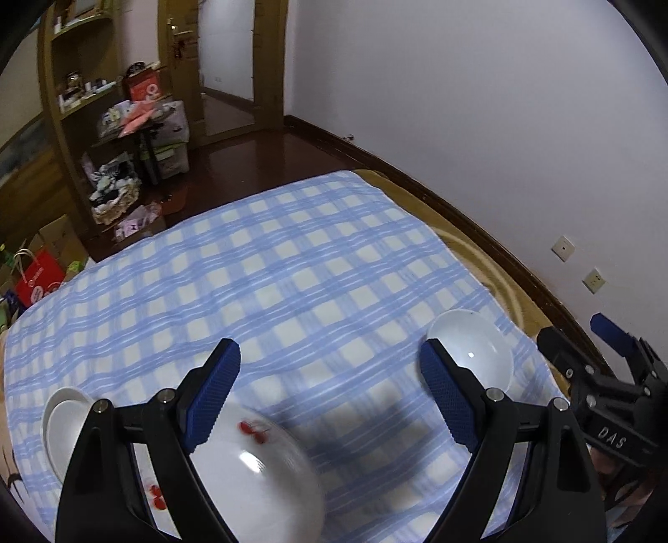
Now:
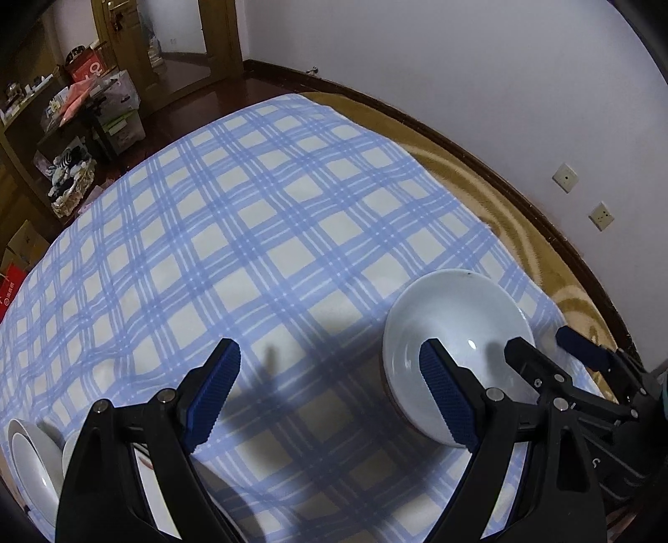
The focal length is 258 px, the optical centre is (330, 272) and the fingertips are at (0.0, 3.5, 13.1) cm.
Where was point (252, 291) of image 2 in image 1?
[300, 334]
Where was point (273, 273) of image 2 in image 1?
[316, 322]
